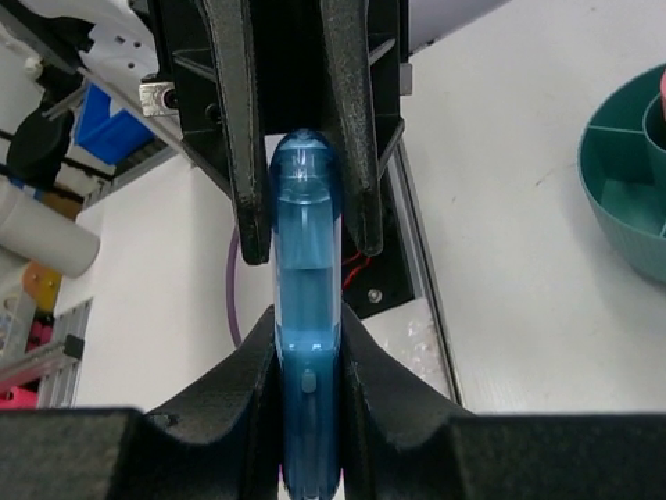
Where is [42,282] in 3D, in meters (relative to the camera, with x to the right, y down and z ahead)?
(-1.244, 0.140, 2.289)

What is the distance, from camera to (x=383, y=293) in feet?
1.719

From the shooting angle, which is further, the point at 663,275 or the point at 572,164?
the point at 572,164

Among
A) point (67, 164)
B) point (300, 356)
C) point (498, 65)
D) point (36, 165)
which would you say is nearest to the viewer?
point (300, 356)

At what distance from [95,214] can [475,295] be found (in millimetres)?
704

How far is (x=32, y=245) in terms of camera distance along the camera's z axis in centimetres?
78.9

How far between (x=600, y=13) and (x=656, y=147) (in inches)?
11.81

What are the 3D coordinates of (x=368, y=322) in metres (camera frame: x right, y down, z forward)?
(0.033, 0.069, 0.522)

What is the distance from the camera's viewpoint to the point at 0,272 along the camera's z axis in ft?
7.840

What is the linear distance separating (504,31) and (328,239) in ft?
1.973

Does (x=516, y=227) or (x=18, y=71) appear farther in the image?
(x=18, y=71)

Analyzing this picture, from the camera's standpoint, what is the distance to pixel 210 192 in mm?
771

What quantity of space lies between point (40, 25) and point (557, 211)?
18.10 inches

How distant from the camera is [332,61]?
9.1 cm

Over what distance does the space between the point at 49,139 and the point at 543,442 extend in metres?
2.023

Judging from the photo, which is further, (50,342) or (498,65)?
(50,342)

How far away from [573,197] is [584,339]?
0.421ft

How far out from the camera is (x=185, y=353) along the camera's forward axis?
0.646 metres

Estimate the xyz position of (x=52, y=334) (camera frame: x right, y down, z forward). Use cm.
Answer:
(-43.9, 13.1, 83.9)

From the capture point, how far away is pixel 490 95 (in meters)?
0.585

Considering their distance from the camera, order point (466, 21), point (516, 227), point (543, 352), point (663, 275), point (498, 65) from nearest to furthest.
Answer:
point (663, 275)
point (543, 352)
point (516, 227)
point (498, 65)
point (466, 21)

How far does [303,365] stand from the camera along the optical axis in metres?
0.105

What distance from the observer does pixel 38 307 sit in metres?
2.253
